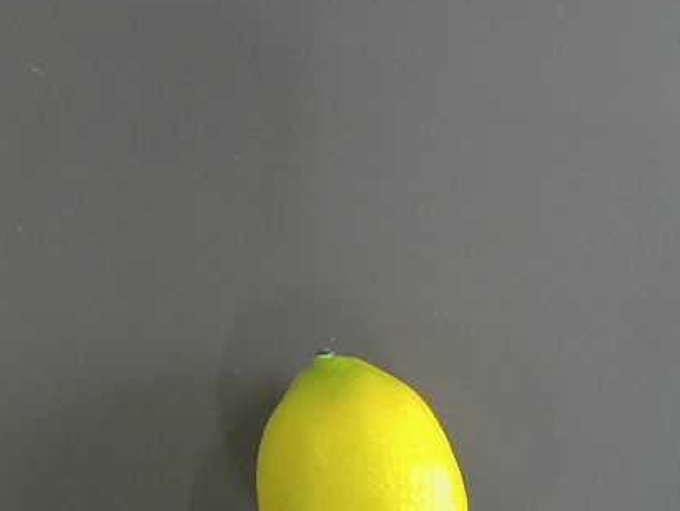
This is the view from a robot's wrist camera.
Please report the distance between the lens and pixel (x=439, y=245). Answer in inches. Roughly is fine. Close to 12 in.
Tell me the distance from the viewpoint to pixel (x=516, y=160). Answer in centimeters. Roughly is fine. Depth: 30 cm.
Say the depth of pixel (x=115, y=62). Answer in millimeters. Maybe 289 mm.
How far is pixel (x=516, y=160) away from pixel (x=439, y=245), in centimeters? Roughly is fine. Looks like 4 cm.
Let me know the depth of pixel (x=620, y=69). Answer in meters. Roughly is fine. 0.30 m from the camera.
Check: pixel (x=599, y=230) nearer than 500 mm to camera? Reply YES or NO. YES
